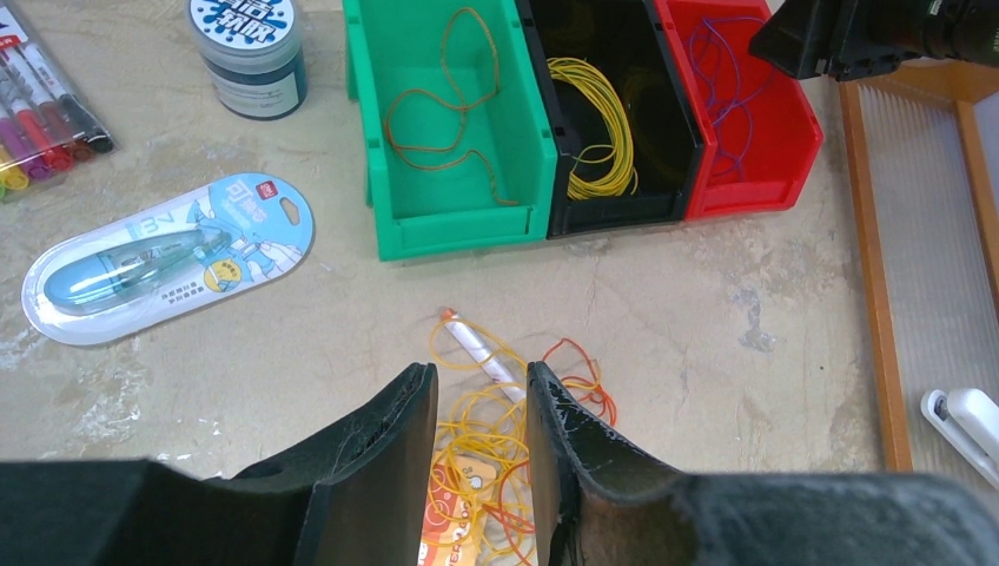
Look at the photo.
Compared with the jaws, the small jar at (x=247, y=30) is off to the left.
Along the tool axis, the small jar at (x=247, y=30) sits beyond the tool tip by 24 cm.
